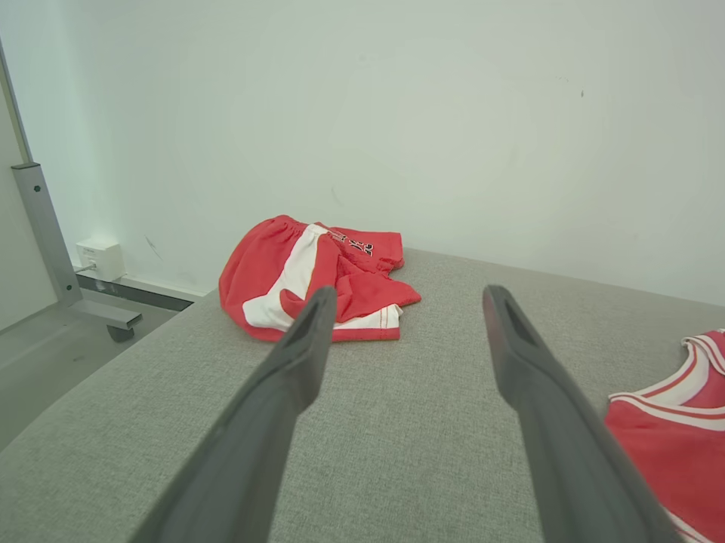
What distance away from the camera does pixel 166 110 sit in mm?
773

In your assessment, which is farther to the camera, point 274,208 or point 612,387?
point 274,208

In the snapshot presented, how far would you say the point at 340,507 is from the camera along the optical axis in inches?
8.15

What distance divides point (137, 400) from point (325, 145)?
53.4 cm

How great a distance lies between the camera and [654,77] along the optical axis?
490 millimetres

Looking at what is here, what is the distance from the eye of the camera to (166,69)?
0.741 m

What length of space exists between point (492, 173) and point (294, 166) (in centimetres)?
37.1

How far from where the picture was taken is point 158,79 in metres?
0.755

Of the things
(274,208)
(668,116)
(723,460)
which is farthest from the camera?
(274,208)

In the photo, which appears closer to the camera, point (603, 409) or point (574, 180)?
point (603, 409)

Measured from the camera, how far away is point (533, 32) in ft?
1.728

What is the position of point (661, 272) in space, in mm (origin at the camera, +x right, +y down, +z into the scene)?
(525, 0, 574)

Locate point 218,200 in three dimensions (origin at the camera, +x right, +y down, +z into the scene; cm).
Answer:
(-30.0, -15.0, 81.1)

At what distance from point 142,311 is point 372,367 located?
2.790 feet

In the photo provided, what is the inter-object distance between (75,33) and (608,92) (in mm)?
1001

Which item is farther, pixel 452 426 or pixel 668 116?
pixel 668 116

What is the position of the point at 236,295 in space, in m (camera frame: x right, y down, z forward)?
(-0.117, 0.023, 0.356)

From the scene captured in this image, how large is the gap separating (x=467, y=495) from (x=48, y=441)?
28.0 centimetres

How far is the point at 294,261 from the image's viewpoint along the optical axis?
40.2 cm

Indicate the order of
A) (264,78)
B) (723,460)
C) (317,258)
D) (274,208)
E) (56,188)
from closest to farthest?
(723,460) < (317,258) < (264,78) < (274,208) < (56,188)

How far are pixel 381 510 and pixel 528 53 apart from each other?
63.0 centimetres

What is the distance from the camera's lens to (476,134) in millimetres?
600

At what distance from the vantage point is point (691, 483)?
0.193m
